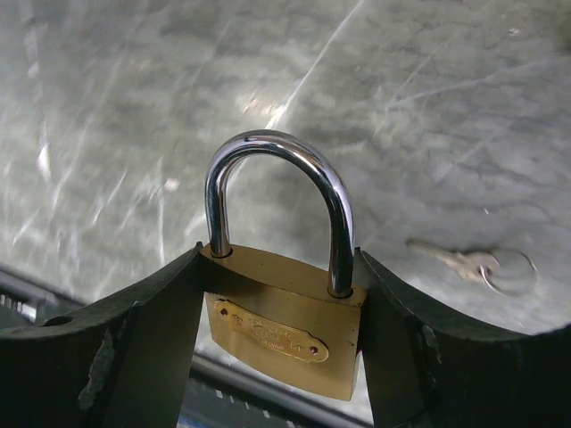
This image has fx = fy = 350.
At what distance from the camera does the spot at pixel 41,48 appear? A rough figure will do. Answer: Its depth is about 7 inches.
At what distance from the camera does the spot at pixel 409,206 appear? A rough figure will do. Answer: Its depth is about 7 inches.
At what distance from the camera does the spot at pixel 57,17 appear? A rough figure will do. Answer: Its depth is about 7 inches.
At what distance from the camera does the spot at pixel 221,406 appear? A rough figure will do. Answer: Its depth is about 11 inches.
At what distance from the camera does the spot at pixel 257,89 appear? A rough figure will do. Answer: Its depth is about 6 inches.
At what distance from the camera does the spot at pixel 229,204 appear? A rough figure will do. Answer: Its depth is about 8 inches.
